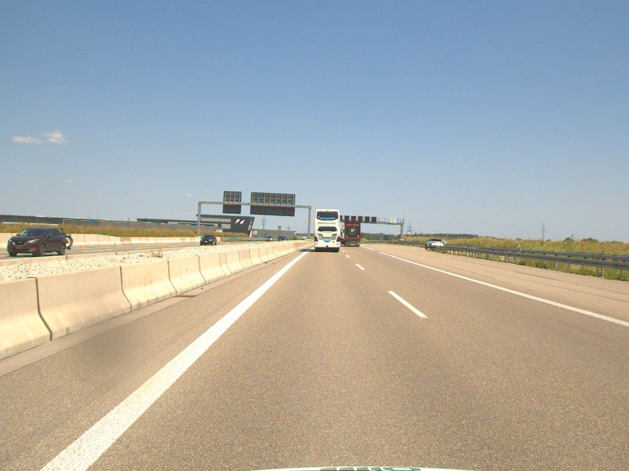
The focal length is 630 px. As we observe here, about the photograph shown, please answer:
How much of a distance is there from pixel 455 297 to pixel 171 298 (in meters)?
7.07

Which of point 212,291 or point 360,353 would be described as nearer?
point 360,353

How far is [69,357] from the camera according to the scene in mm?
7893

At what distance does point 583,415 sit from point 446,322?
585cm

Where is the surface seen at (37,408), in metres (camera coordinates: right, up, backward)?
(-2.38, -1.42, -5.56)

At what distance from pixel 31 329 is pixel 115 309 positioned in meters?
2.98

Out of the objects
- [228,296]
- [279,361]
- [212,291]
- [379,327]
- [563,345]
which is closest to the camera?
[279,361]

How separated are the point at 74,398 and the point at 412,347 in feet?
15.0

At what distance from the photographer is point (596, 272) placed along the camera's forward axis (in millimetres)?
27086

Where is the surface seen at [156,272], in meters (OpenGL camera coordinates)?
(-3.65, -0.82, -14.82)

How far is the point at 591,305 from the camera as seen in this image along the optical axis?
47.6ft

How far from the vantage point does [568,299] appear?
15.7m

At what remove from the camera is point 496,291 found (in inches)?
707

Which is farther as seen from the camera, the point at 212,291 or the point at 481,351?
the point at 212,291

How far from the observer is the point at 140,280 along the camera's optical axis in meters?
13.7

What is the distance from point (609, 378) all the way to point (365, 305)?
24.6ft

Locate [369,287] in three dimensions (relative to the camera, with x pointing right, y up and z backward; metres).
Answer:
(1.68, -1.50, -19.25)

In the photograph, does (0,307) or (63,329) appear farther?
(63,329)

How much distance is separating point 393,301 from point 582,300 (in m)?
4.91

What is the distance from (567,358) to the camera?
26.5ft

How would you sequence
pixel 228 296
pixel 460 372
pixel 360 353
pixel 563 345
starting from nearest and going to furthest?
pixel 460 372 < pixel 360 353 < pixel 563 345 < pixel 228 296

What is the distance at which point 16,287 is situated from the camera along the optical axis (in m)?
8.44

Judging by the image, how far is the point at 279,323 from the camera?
11055 mm
